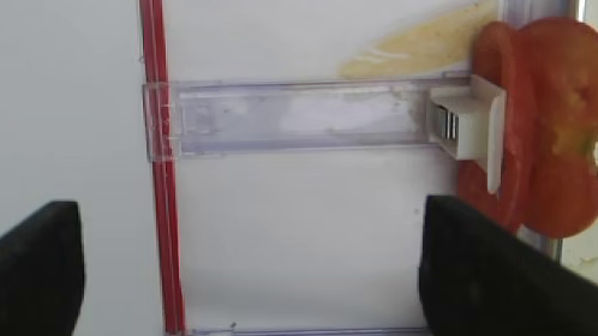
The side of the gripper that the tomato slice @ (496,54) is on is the right.
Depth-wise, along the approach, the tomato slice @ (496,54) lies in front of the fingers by 13.4 cm.
